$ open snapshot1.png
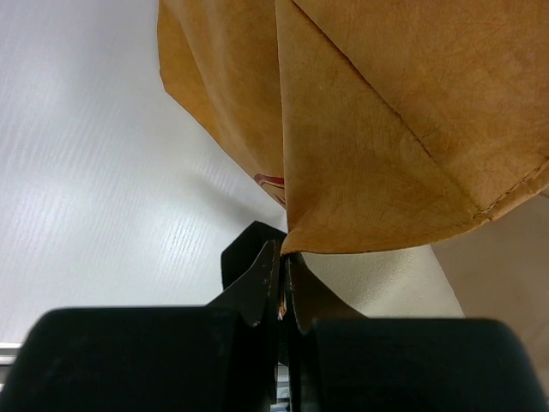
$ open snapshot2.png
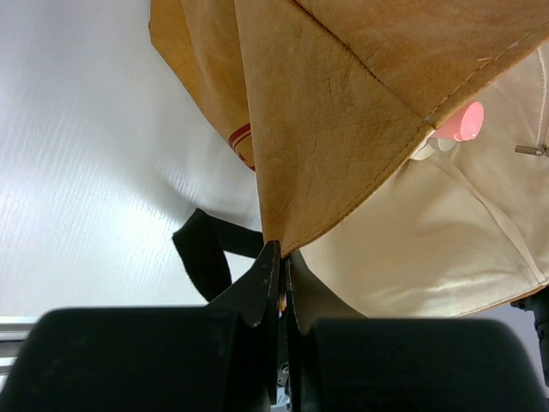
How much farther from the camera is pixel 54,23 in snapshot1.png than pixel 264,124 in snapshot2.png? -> 8.7 centimetres
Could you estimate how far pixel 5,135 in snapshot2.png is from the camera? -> 25.6 centimetres
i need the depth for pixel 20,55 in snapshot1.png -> 23.1 centimetres
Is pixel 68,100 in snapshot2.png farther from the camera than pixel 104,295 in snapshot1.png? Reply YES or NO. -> NO
